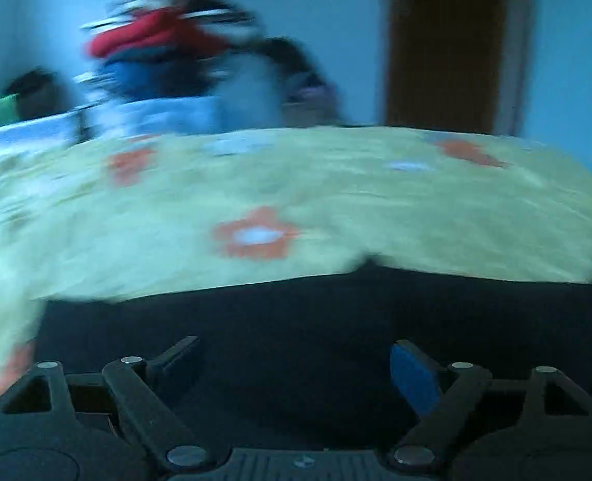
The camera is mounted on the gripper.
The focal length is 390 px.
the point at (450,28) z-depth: 198.7 centimeters
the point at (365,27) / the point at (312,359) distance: 233.1 centimeters
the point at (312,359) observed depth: 23.7 centimeters
